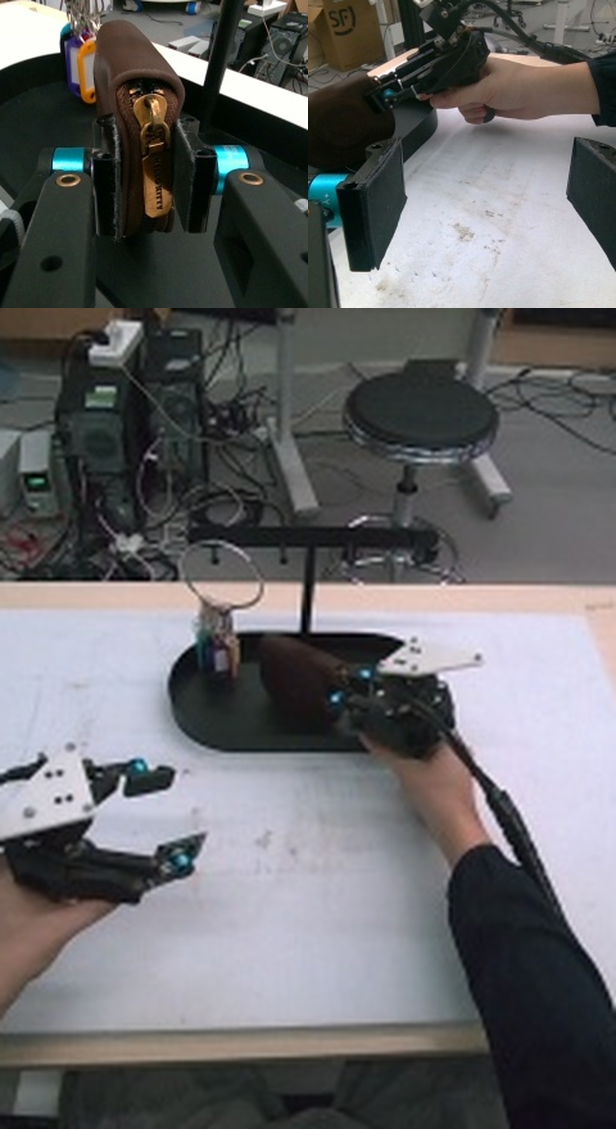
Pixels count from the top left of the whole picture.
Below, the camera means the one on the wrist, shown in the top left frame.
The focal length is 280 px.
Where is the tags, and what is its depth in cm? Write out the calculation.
Location: (82, 61)
Endpoints: (86, 40), (86, 103)
Size in pixels = 103 - 40 = 63 px
Real size: about 4.7 cm
Depth = focal length * real size / size in pixels = 280 * 4.7 / 63 = 20.9 cm
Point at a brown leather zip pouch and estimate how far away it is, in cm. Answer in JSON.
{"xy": [136, 82], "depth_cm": 10.4}
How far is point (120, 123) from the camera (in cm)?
10.3
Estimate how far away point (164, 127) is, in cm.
10.3
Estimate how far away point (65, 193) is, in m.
0.067
